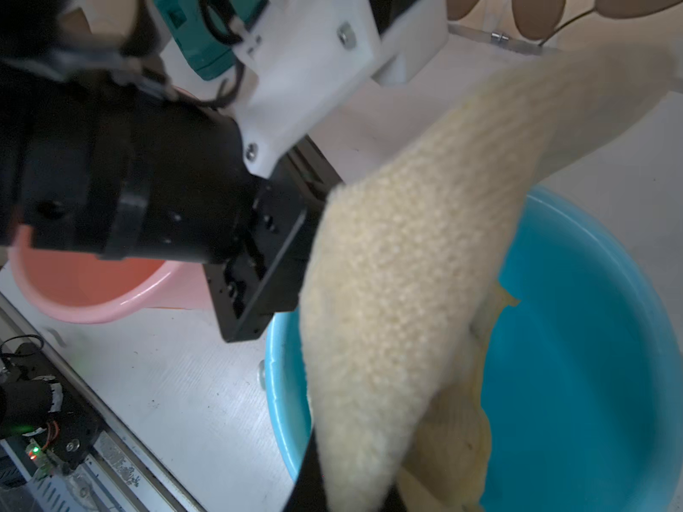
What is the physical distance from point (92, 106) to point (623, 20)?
0.574 m

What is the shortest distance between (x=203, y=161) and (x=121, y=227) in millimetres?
30

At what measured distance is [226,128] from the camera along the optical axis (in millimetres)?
98

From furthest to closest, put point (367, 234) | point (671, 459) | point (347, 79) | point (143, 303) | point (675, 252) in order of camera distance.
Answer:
1. point (675, 252)
2. point (143, 303)
3. point (671, 459)
4. point (347, 79)
5. point (367, 234)

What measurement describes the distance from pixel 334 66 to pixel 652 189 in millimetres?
460

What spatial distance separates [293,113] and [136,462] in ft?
1.561

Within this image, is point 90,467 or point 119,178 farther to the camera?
point 90,467

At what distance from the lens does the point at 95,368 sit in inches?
16.56

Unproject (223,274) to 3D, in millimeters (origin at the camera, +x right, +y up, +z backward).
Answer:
(-46, -7, -113)

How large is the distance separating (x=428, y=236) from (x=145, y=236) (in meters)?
0.088

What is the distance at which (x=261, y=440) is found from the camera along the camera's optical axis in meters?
0.350

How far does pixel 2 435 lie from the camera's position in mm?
368

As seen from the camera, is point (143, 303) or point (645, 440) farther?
point (143, 303)

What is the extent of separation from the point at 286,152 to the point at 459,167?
65 millimetres

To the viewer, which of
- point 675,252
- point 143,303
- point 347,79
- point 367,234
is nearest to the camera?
point 367,234

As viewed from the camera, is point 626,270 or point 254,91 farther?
point 626,270

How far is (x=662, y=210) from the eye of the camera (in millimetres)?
333

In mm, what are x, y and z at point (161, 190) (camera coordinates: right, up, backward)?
(-55, 19, -87)

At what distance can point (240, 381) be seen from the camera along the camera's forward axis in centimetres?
37.3

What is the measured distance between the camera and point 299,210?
83mm

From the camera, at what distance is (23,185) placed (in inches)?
2.82

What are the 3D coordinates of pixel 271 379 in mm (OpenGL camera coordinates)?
(-44, -72, -182)

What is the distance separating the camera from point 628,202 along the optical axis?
0.342 m
